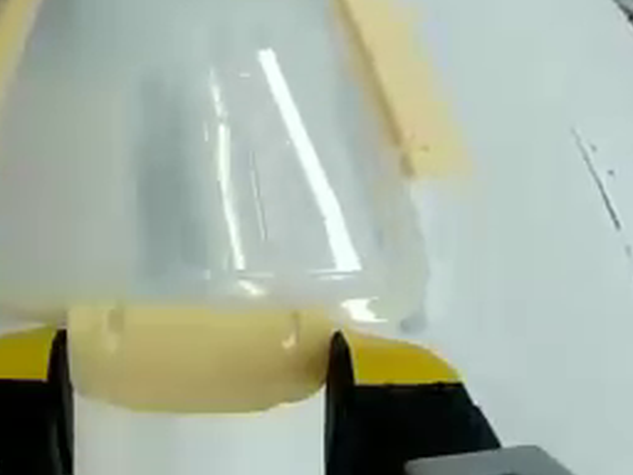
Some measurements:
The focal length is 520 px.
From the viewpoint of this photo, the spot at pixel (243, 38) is 17.4 cm away.
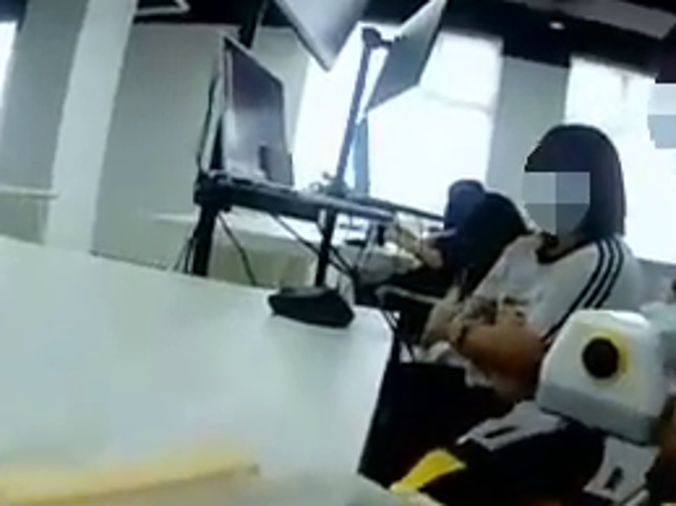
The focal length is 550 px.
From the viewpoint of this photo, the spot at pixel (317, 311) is 59.0 cm away.
